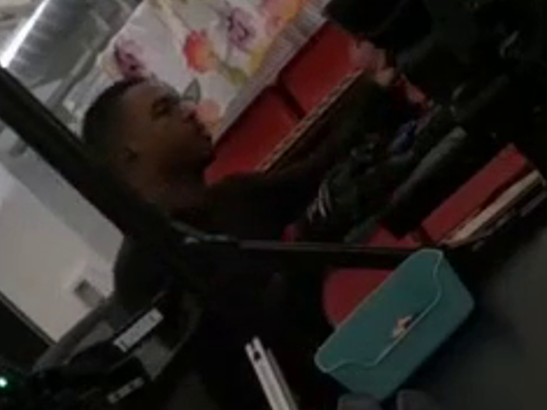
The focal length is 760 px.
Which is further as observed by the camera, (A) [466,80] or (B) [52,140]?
(B) [52,140]

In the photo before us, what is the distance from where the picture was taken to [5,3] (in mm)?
4554

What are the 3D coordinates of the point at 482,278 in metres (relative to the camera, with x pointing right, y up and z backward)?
(0.207, -0.073, -0.735)

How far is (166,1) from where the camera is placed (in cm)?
272.5

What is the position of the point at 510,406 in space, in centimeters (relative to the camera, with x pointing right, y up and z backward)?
(16.2, -13.7, -49.7)

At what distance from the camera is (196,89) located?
2791mm

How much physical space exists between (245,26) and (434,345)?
2.137 metres

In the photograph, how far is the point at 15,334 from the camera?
3.061m

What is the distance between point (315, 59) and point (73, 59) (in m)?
2.926

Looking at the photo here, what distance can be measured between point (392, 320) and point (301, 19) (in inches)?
79.23

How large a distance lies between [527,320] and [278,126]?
2.334m

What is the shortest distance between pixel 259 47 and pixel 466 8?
7.083 ft

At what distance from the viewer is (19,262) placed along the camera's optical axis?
4.944 m

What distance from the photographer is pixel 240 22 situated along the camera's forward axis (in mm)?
2668

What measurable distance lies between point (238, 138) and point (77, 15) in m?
2.655

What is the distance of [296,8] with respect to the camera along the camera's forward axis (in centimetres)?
260.6

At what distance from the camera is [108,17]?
5184mm

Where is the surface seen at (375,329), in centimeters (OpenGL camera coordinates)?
(10.6, -12.8, -76.4)

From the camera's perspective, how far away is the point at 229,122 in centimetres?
281.3
